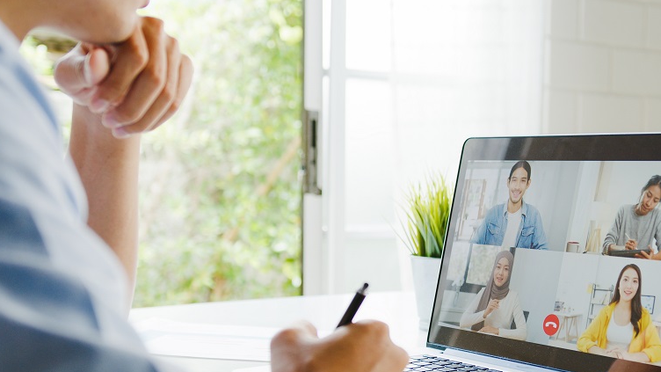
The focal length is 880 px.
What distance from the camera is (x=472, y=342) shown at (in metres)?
0.94

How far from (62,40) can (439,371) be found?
2.50 metres

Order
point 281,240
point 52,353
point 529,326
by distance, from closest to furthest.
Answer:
point 52,353 → point 529,326 → point 281,240

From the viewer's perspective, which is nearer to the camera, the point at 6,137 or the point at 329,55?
the point at 6,137

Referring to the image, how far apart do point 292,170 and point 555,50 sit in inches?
93.2

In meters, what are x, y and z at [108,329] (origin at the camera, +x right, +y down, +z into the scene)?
(-0.08, 0.05, 0.34)

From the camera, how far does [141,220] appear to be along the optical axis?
478 centimetres

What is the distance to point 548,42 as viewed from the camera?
265cm

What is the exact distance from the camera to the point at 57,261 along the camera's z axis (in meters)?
0.33

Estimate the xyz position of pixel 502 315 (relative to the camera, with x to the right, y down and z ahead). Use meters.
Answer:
(0.18, 0.14, 0.91)

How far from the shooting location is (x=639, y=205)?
826 millimetres

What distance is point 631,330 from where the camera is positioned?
0.79m

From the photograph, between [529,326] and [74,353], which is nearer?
[74,353]

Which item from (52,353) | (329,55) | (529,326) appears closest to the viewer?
(52,353)

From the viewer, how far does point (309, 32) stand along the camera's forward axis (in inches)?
97.1

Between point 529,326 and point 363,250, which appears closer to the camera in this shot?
point 529,326

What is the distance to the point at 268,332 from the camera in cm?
119

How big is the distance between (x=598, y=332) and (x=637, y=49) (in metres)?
2.21

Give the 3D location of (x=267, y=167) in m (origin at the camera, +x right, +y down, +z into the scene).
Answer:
(-0.34, -0.10, 4.80)

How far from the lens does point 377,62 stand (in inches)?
99.3

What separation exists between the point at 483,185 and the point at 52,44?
8.13ft

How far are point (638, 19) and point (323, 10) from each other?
1.07m

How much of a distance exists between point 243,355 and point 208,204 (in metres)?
3.83
